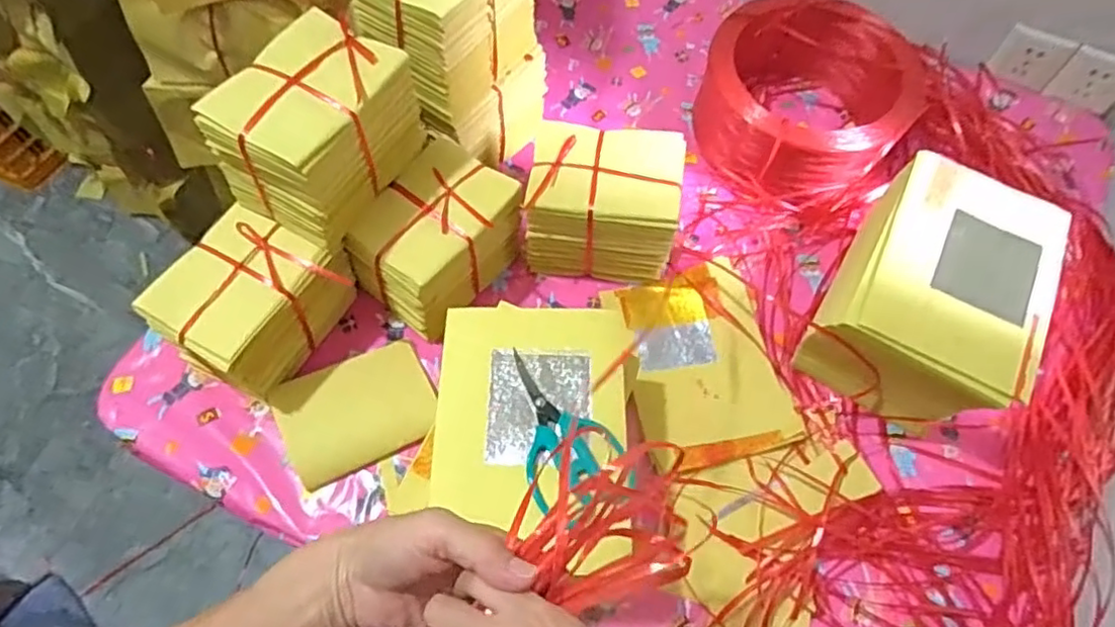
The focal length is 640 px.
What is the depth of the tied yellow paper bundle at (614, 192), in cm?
74.6
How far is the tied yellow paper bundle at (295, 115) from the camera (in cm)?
62.3
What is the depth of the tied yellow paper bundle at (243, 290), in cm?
67.1
